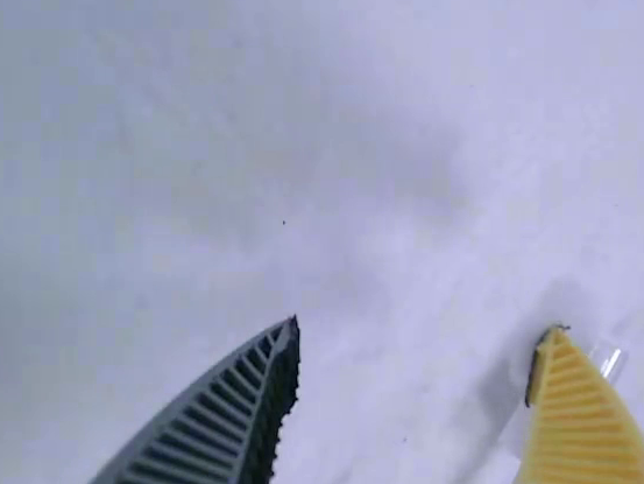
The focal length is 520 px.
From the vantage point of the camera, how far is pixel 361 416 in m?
0.154

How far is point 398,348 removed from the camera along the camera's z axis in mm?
154

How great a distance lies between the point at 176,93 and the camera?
146mm

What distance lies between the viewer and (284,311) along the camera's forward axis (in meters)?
0.151

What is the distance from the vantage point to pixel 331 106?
0.488 feet

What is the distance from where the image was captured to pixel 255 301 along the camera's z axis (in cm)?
15.0

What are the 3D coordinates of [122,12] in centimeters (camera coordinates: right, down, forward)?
(-5.3, -6.1, 14.4)

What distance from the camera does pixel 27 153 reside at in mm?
144

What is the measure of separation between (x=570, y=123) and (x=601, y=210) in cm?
2.8

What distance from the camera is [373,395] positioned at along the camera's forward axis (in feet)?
0.505

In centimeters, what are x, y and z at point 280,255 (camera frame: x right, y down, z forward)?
(-1.2, 0.4, 15.0)

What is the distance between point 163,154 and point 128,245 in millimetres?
27

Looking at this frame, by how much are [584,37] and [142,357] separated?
156mm

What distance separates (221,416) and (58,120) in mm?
96

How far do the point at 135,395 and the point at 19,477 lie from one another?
0.129 ft

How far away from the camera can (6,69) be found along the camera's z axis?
142 mm

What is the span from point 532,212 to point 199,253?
3.84 inches

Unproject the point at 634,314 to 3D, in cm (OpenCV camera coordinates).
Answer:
(9.6, 2.2, 15.8)
